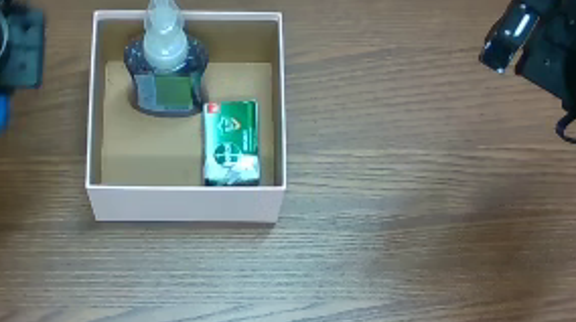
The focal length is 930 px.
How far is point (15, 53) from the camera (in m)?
0.70
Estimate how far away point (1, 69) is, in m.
0.70
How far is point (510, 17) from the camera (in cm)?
65.8
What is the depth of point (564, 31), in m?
0.64
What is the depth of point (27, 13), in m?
0.70
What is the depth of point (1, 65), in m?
0.69
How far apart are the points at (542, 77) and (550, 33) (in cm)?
3.1
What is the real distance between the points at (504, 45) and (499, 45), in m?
0.003
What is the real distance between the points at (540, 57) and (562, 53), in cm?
1.6
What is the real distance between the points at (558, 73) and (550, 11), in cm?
4.4
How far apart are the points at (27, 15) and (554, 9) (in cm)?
38.0
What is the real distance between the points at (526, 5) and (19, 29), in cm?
37.1
